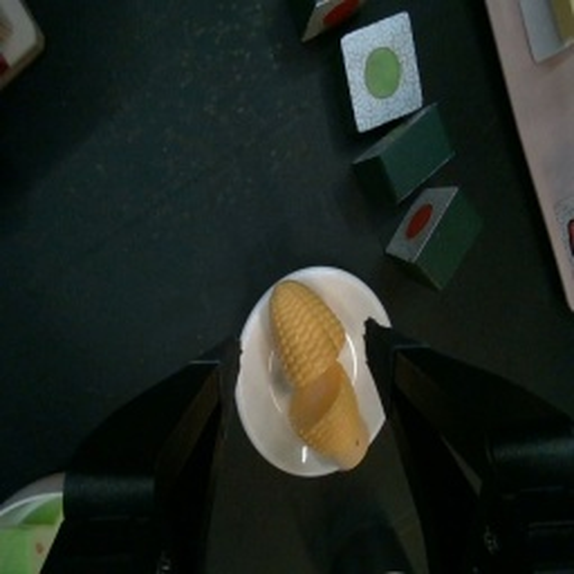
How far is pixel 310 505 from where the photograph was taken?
0.813ft

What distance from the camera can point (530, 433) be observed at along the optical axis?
0.072 meters

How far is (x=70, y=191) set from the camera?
20.1 centimetres

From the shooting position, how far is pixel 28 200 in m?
0.199

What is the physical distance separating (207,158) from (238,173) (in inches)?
0.77

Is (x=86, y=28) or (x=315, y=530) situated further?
(x=315, y=530)

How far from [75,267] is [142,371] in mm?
61

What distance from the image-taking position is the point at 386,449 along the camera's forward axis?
0.819 feet

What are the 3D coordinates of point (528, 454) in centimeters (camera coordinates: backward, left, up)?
(-7.0, -4.9, -2.5)

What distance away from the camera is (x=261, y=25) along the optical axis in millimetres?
201

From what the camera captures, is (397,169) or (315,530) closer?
(397,169)

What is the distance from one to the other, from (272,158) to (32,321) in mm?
162

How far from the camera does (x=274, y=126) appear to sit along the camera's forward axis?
21.0cm

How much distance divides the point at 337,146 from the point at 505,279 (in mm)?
137

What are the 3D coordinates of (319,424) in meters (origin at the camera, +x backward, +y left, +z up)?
(-0.192, -0.017, -0.056)

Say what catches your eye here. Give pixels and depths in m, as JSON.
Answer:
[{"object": "corn", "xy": [312, 373], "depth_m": 0.187}, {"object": "small white plate", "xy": [261, 395], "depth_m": 0.224}]

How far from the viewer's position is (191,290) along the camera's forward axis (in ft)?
0.710
